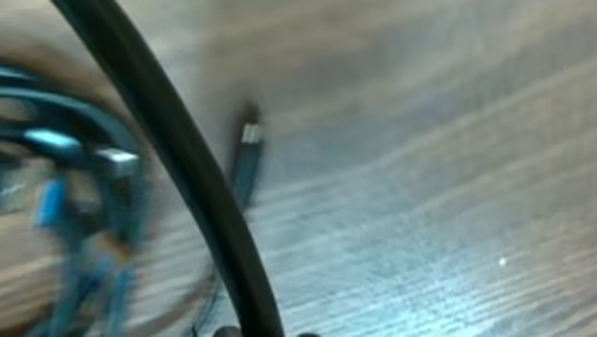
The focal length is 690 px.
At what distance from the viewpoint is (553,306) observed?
0.239m

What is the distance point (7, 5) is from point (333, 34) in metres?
0.097

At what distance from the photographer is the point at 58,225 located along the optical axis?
222 mm

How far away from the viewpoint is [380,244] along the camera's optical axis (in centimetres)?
22.9

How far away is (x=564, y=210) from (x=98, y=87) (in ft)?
0.506

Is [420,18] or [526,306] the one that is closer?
[420,18]

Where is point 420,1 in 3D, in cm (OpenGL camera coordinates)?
(3.6, 5.0, -20.3)

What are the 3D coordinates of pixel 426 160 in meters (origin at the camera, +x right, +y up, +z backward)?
(0.041, 0.003, -0.220)

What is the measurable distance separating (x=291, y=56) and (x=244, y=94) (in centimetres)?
1.9

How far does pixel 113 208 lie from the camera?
0.221m

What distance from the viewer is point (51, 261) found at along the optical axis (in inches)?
8.91

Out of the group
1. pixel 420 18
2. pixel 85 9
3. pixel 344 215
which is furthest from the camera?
pixel 344 215

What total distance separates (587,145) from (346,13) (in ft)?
0.291

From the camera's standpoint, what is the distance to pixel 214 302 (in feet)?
0.767

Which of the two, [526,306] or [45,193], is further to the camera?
[526,306]

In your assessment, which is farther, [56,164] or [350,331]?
[350,331]

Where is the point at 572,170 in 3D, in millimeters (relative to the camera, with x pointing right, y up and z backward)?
(88, 0, -223)

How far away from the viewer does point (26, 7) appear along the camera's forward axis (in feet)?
0.653

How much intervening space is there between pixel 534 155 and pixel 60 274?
159 millimetres

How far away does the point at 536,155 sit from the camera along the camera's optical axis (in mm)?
221

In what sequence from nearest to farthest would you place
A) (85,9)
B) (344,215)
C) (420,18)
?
(85,9) < (420,18) < (344,215)

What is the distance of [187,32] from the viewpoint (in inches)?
8.01

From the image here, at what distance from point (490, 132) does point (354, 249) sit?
0.189ft
